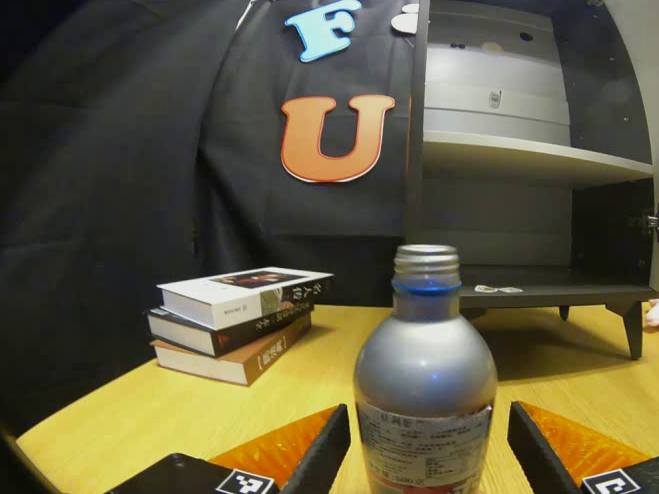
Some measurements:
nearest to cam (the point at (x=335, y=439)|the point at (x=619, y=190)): The point at (x=335, y=439).
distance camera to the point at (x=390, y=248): 77 cm.
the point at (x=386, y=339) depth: 12 cm.
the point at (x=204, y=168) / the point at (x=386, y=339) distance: 92 cm.
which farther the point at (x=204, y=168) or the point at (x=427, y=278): The point at (x=204, y=168).
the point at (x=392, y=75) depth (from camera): 81 cm.
